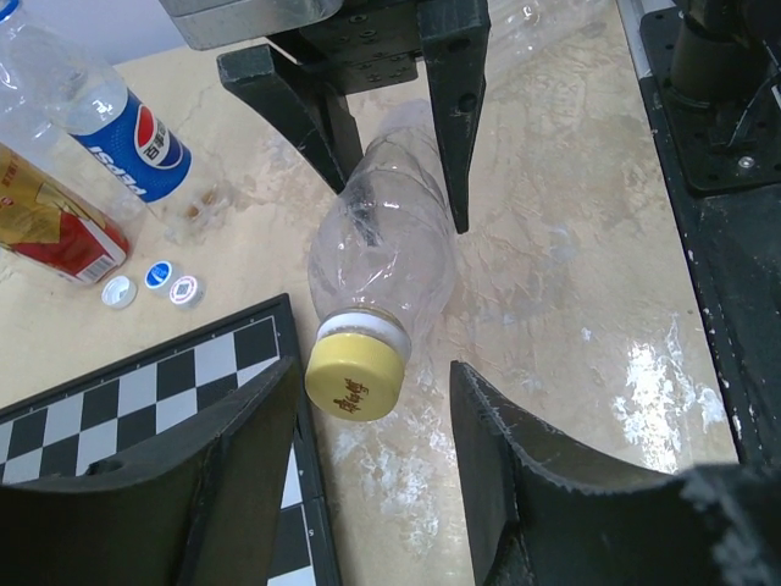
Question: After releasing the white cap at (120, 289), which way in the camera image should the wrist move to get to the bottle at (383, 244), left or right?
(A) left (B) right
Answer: (B) right

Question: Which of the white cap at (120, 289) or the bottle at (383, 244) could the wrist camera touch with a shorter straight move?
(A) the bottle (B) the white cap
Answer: (A) the bottle

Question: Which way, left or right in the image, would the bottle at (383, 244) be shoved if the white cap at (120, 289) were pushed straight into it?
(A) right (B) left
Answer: (A) right

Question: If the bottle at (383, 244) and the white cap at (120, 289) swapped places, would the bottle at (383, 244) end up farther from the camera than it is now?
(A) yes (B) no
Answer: (A) yes

